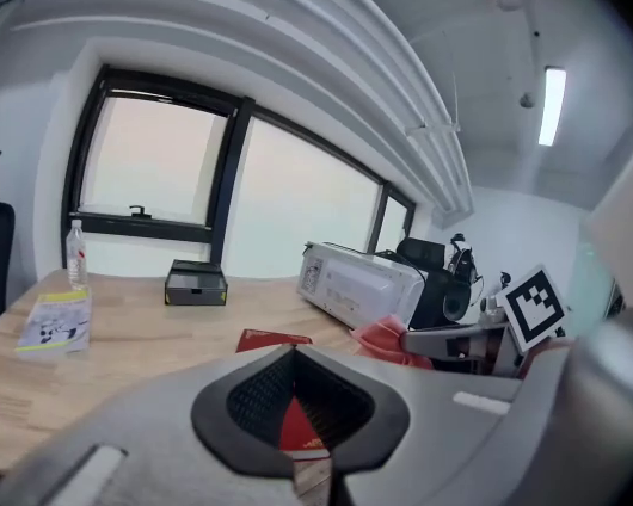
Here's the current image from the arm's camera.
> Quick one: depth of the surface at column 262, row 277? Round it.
1.3 metres
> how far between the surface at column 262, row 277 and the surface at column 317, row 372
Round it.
1.3 metres
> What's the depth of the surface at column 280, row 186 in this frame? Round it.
1.3 metres
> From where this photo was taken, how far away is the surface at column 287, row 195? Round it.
1.3 metres
